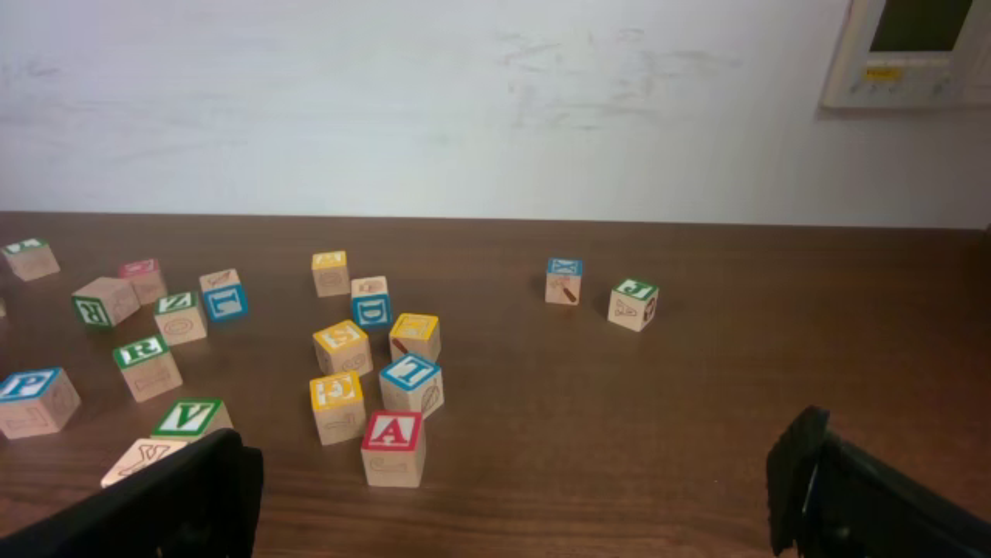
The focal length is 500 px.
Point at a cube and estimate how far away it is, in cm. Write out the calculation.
Pixel: (39, 397)
Opposite edges: (33, 370), (42, 433)
Size in the image = sqrt((42 - 33)^2 + (433 - 370)^2) = 64 px
Real size: about 4.1 cm
Depth = focal length * real size / size in the image = 500 * 4.1 / 64 = 32.0 cm
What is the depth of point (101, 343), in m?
0.411
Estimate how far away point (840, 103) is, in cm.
53.2
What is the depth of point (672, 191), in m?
0.606
